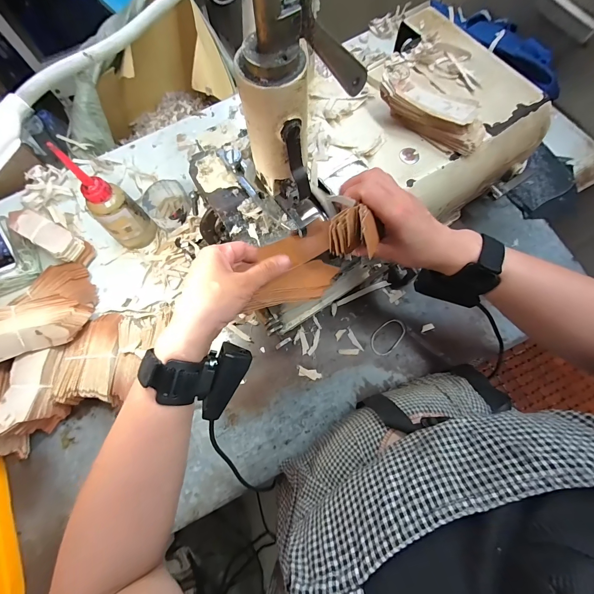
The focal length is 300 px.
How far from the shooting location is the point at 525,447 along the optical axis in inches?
7.07

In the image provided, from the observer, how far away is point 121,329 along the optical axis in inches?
15.69

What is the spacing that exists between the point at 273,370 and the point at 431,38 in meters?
0.52

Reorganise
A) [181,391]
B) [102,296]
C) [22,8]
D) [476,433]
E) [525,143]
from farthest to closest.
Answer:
[22,8], [102,296], [525,143], [181,391], [476,433]

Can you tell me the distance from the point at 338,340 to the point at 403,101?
32.0 centimetres

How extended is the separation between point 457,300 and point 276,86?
0.972 feet

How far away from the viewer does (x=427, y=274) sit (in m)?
0.34

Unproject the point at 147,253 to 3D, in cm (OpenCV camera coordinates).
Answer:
(-24.3, -7.1, 48.4)

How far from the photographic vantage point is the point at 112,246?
494mm

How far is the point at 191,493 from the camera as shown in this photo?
15.23 inches

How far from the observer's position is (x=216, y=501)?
15.07 inches

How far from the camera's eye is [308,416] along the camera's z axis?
41.7 centimetres

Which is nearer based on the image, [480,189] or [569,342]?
[569,342]

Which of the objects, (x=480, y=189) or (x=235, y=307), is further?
(x=480, y=189)

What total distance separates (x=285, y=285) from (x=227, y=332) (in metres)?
0.18

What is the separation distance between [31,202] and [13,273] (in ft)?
0.47

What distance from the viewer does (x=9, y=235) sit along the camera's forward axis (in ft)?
1.47

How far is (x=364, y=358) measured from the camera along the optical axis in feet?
1.44

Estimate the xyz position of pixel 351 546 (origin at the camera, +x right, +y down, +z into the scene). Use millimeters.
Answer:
(32, 146, 174)

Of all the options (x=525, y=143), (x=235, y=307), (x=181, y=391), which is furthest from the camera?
(x=525, y=143)

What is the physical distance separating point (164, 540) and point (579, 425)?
318 millimetres

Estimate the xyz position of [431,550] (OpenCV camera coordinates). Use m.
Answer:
(0.071, 0.134, 0.157)

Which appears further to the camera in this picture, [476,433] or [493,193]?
[493,193]
